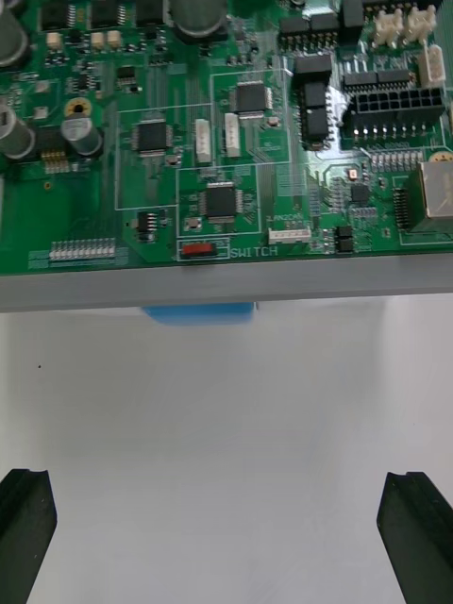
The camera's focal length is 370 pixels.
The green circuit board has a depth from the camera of 12 cm.
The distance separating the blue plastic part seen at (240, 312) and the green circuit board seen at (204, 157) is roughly 7 cm.
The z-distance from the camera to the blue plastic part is 16 cm.
